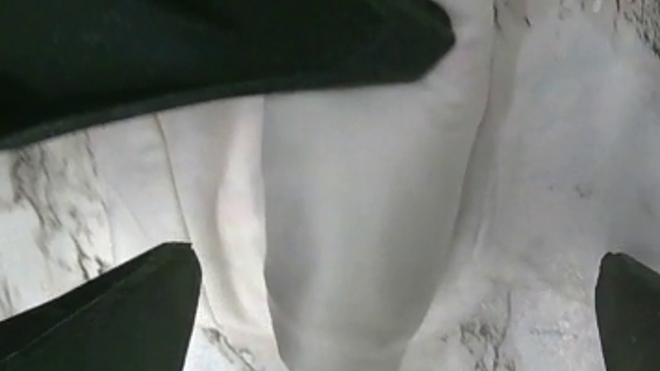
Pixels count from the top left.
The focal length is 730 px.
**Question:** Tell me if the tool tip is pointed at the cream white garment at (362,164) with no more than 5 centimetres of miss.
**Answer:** yes

